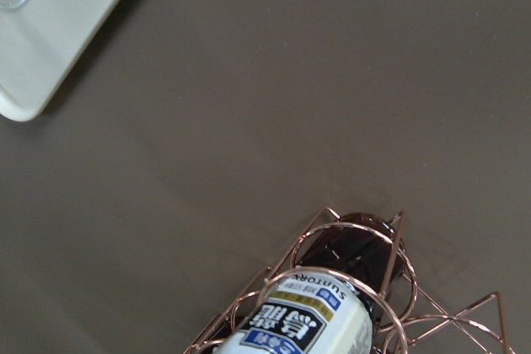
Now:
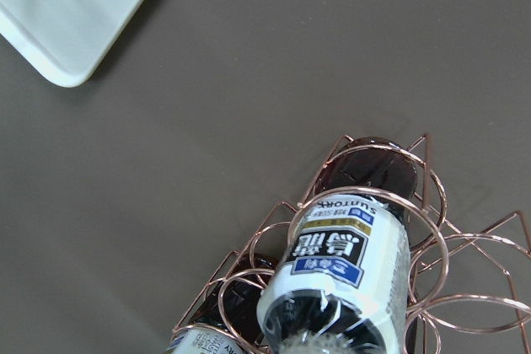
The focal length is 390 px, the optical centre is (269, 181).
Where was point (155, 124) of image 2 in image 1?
[105, 158]
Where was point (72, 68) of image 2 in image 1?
[24, 102]
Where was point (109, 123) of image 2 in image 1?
[61, 156]
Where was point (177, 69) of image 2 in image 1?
[124, 106]
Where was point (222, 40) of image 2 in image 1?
[165, 80]
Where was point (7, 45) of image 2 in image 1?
out of view
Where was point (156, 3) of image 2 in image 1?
[102, 43]
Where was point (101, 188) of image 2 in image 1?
[55, 219]
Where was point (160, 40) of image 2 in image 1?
[107, 79]
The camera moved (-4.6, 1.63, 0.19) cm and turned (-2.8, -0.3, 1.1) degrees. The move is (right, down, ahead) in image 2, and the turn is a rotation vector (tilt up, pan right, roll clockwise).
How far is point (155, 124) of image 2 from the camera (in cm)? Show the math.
In image 1: (105, 158)
Lens distortion: small
Corrected for the turn = (105, 158) rotated by (2.8, 0.3, -1.1) degrees = (106, 142)
Disparity in x = 106 − 155 = -49 px
Pixels from centre = 106 − 269 = -163 px
Depth = (focal length × move right − pixels from centre × move ahead) ÷ disparity = (390 × (-4.6) − (-163) × 0.19) ÷ (-49) = (-1794 − (-30.97)) ÷ (-49) = -1763.03 ÷ (-49) = 36.0 cm
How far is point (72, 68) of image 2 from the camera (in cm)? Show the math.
In image 1: (24, 102)
Lens distortion: small
Corrected for the turn = (24, 102) rotated by (2.8, 0.3, -1.1) degrees = (23, 87)
Disparity in x = 23 − 72 = -49 px
Pixels from centre = 23 − 269 = -246 px
Depth = (focal length × move right − pixels from centre × move ahead) ÷ disparity = (390 × (-4.6) − (-246) × 0.19) ÷ (-49) = (-1794 − (-46.74)) ÷ (-49) = -1747.26 ÷ (-49) = 35.7 cm
